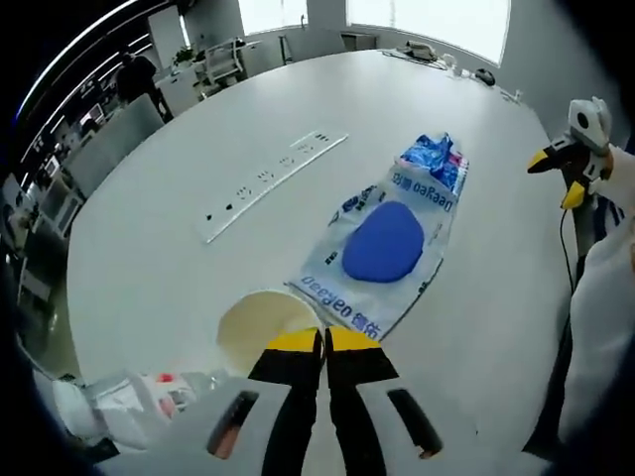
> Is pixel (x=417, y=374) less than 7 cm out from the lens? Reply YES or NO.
NO
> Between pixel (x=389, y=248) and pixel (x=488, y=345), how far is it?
17.2 cm
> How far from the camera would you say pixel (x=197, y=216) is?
26.5 cm
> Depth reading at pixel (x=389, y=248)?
21.4 cm
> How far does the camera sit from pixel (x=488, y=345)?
15.8 cm
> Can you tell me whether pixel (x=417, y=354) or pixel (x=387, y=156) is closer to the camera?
pixel (x=417, y=354)
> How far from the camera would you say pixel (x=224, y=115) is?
43.4 cm
